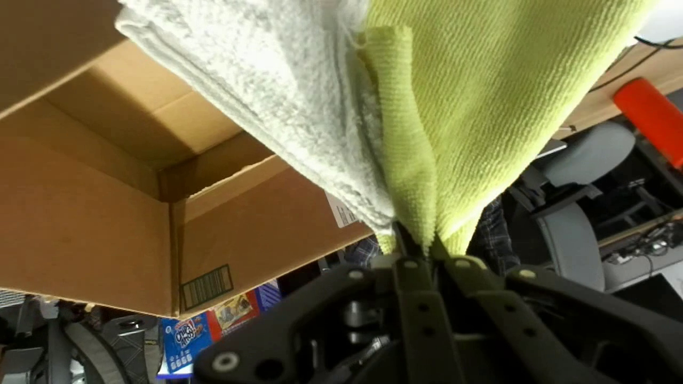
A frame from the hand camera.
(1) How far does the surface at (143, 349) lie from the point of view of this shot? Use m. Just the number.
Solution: 1.407
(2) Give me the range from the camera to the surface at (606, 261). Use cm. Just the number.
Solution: 253.2
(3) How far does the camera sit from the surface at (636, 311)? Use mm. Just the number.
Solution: 104
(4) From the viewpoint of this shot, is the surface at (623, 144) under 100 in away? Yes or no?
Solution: Yes.
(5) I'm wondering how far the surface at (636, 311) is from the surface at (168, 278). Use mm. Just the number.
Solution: 552
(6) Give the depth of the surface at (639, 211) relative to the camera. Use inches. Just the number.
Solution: 84.3
